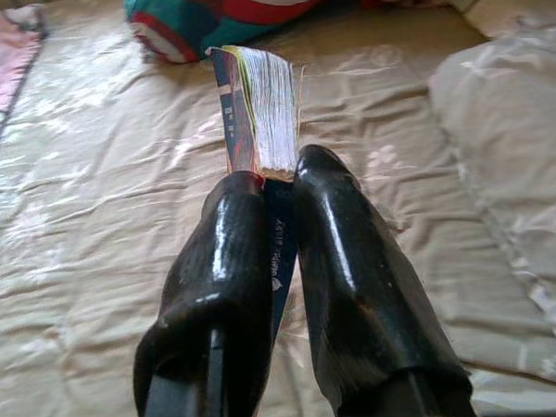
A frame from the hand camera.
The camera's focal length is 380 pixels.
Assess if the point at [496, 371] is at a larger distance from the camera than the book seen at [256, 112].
Yes
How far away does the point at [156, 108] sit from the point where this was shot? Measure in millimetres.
700 mm
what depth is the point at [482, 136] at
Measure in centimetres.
44.1 cm
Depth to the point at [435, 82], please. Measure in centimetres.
54.6 cm
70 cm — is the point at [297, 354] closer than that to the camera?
Yes
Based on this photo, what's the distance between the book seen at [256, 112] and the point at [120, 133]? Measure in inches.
25.4 in
